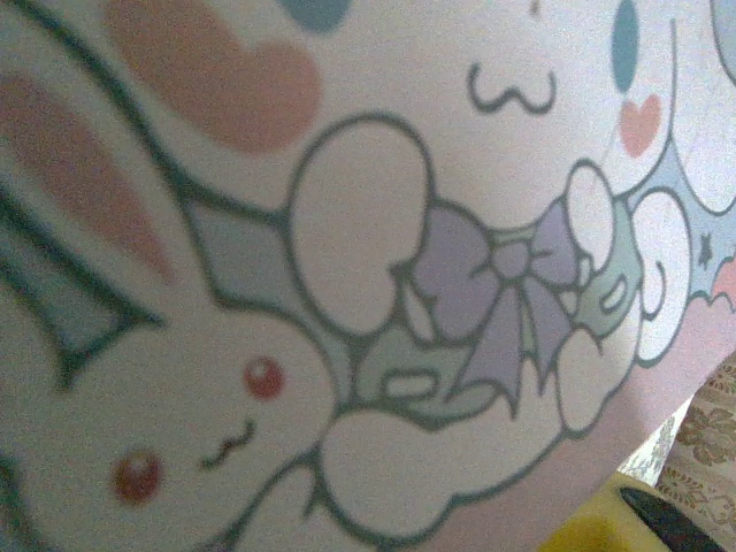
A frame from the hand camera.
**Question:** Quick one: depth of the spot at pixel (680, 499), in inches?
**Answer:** 20.4 in

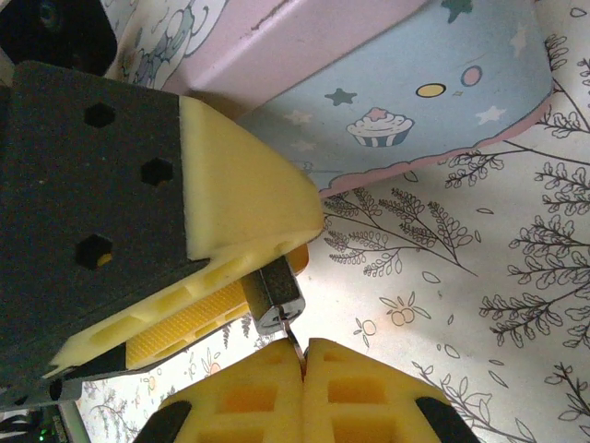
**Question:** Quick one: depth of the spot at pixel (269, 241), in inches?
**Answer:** 2.9 in

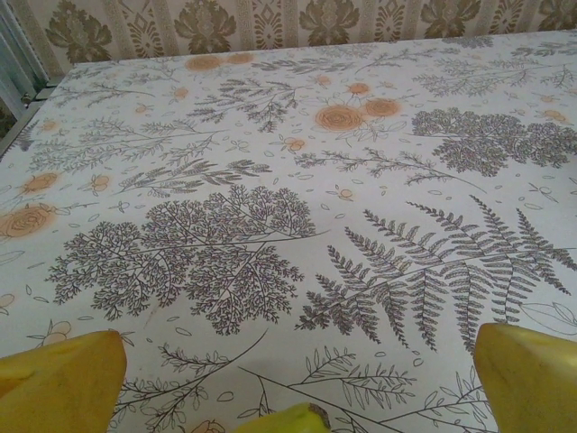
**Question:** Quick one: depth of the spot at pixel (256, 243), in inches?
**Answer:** 8.3 in

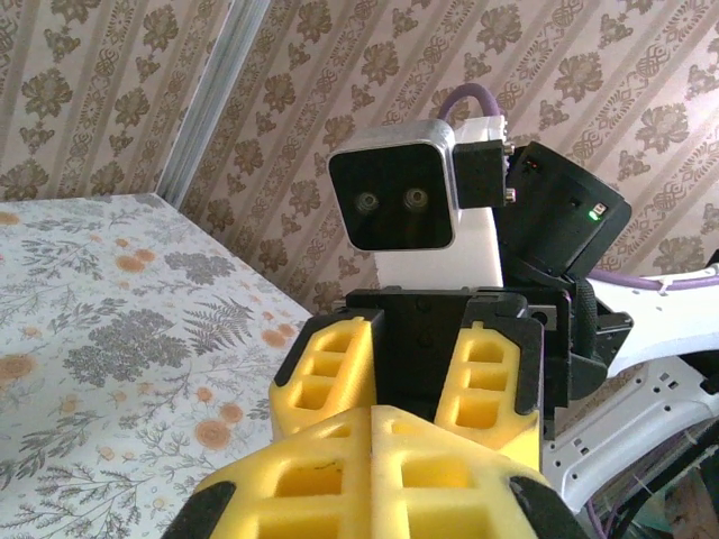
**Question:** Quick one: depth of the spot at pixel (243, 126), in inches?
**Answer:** 33.0 in

